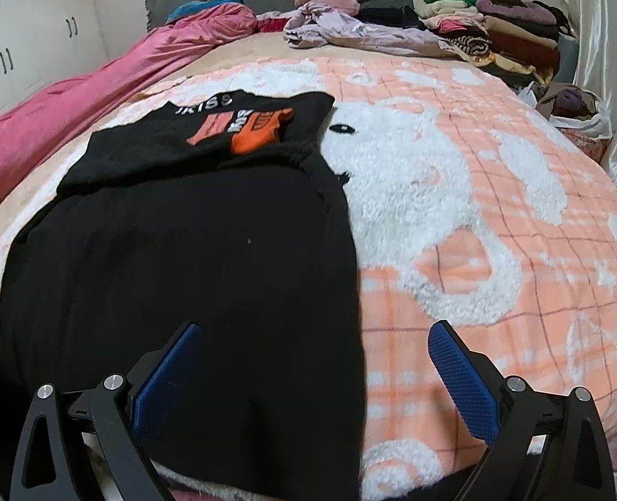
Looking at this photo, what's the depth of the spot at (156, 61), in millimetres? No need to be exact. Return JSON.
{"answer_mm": 727}
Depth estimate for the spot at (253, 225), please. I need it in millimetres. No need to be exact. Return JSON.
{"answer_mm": 197}
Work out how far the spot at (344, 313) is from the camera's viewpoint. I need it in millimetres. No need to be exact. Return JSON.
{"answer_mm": 152}
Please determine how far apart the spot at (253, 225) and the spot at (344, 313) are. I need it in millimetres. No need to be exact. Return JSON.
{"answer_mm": 91}
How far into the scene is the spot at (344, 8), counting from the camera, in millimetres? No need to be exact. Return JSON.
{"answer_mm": 1181}
